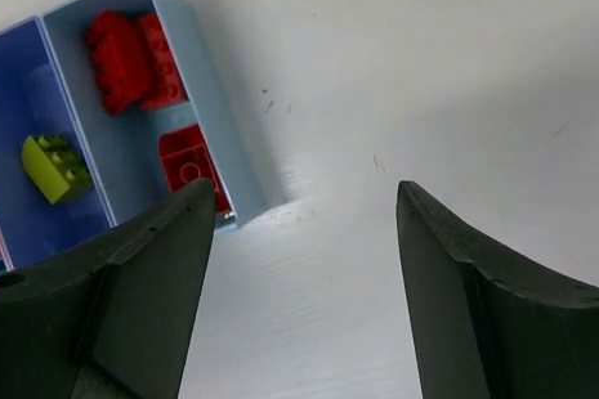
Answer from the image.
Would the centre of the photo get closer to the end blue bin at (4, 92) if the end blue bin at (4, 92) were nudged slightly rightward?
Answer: yes
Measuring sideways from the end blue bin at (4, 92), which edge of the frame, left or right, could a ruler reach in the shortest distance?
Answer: left
